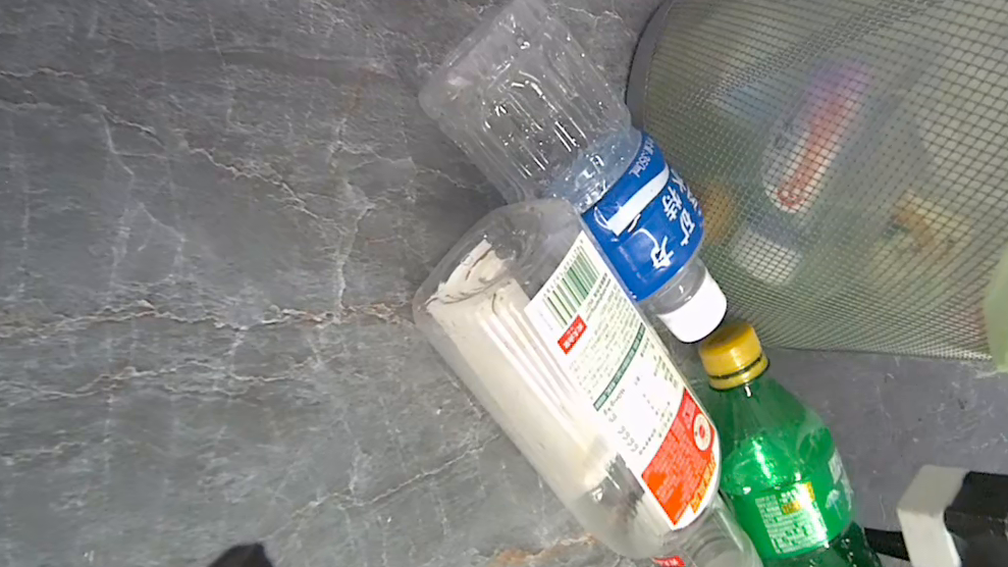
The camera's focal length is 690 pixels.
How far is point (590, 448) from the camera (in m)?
0.24
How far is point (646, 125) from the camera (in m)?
0.35
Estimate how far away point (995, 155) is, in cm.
22.0
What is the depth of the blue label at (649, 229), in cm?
28.8
